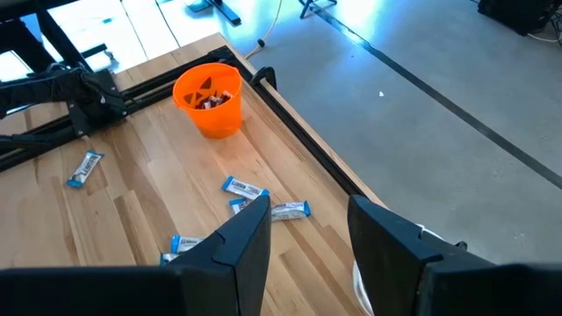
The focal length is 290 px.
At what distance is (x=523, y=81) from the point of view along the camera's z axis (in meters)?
1.94

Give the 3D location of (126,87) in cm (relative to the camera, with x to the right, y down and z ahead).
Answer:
(-44.5, -19.5, 78.1)

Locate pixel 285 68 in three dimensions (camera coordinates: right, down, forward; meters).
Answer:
(-0.007, -0.664, 2.120)

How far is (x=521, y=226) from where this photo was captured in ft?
4.56

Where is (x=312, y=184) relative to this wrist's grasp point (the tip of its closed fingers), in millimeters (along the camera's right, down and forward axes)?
(42, 37, 487)

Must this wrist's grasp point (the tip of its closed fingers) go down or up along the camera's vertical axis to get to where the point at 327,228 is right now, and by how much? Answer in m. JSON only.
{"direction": "down", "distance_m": 0.116}

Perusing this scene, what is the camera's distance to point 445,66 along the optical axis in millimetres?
2066

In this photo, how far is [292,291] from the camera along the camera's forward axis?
1.589ft

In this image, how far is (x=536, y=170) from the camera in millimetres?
1557

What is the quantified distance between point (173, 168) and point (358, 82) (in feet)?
5.49

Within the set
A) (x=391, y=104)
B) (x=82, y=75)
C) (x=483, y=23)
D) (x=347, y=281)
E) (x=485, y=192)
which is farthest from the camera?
(x=483, y=23)

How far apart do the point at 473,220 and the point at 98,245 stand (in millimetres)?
1575

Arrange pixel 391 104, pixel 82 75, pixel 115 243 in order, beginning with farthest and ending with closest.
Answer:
pixel 391 104 > pixel 82 75 > pixel 115 243

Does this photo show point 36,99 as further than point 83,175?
No

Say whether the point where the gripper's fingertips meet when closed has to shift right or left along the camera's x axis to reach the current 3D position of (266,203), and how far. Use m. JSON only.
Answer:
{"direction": "left", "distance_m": 0.017}

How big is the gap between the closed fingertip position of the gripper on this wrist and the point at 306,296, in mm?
429

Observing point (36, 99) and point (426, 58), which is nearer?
point (36, 99)

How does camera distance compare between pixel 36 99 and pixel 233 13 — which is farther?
pixel 233 13

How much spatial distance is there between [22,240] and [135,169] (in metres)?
0.24

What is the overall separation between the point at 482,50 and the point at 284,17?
160.9 cm

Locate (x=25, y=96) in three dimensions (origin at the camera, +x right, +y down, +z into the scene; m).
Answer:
(-0.452, -0.105, 0.487)

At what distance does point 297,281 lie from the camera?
1.617 feet

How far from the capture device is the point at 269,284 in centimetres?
49.2

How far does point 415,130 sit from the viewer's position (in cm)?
175.0

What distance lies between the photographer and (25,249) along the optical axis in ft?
1.78

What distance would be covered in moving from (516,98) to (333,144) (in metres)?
1.28

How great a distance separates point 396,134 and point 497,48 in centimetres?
124.0
